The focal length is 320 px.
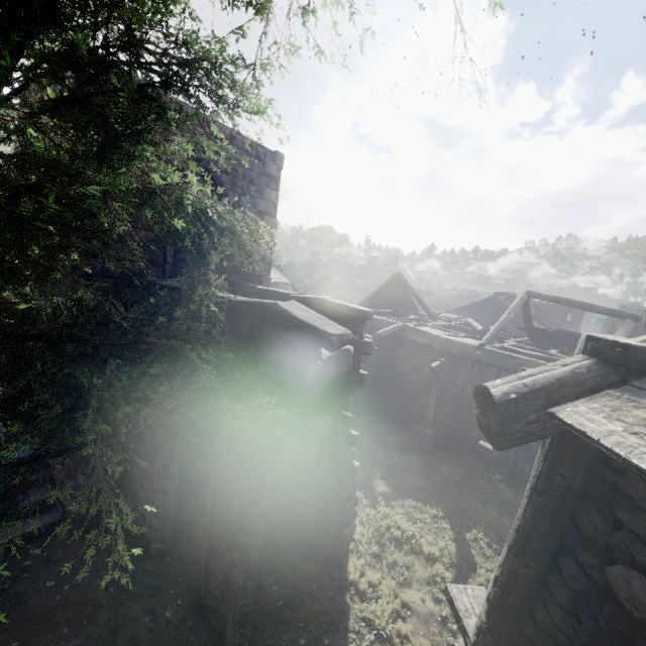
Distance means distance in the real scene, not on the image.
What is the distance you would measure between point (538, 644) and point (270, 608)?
655 centimetres

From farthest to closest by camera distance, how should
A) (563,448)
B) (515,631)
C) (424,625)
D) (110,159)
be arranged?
(424,625), (515,631), (563,448), (110,159)

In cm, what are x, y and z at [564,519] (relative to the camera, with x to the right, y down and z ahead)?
(201, 163, 269)

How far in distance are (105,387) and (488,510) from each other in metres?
13.6

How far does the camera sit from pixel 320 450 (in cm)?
884

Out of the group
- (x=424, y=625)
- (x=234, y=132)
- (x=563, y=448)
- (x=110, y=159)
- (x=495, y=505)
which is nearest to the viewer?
(x=110, y=159)

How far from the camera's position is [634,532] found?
2186mm

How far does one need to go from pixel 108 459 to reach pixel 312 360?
7105 mm

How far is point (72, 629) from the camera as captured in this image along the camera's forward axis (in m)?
6.09

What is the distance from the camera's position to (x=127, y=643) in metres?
6.05

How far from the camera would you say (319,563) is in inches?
345

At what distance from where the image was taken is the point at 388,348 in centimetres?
2020

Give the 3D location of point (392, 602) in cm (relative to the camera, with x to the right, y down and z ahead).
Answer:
(174, 703, 813)

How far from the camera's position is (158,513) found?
767cm

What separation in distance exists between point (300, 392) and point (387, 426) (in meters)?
15.1

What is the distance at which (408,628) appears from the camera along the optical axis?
25.2 ft

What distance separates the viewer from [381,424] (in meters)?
18.4

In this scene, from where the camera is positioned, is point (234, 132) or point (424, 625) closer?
point (424, 625)

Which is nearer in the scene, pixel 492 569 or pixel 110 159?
pixel 110 159

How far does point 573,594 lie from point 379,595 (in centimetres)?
741

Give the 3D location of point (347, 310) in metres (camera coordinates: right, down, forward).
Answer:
(0.62, -0.32, 8.09)

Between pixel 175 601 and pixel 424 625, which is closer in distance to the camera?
pixel 175 601

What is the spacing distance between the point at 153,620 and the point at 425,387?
15108 mm
